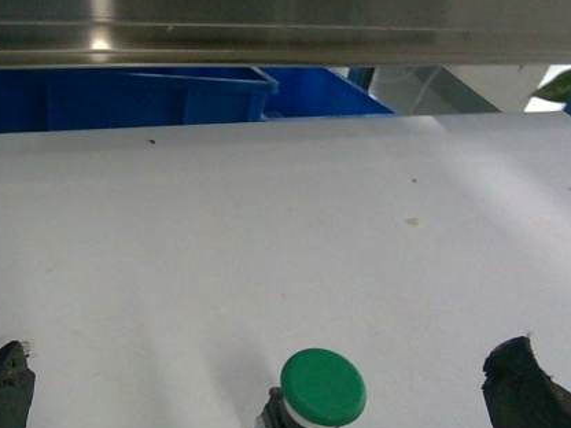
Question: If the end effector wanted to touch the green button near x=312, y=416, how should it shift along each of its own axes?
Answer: Right 0.031 metres, down 0.102 metres, forward 0.079 metres.

